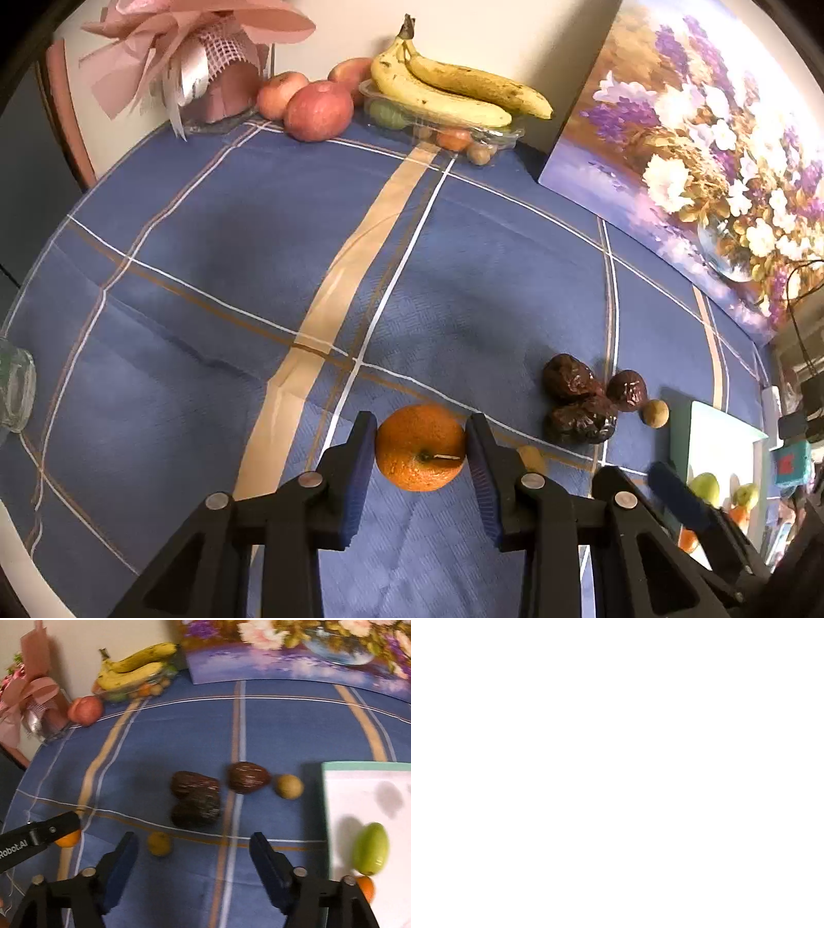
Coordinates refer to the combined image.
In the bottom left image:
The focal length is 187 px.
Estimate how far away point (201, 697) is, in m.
0.31
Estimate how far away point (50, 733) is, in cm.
41.2
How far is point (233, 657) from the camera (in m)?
0.28
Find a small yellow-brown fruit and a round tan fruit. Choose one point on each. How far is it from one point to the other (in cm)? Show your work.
Small yellow-brown fruit: at (159, 844), depth ≈ 17.7 cm
Round tan fruit: at (289, 786), depth ≈ 16.5 cm
Gap across the image ≈ 14.0 cm
Depth gap = 17.7 − 16.5 = 1.2 cm
Straight-line distance = √(gap across the image² + depth gap²) = √(14.0² + 1.2²) = 14.1 cm
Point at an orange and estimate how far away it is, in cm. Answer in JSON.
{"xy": [68, 838], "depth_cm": 14.6}
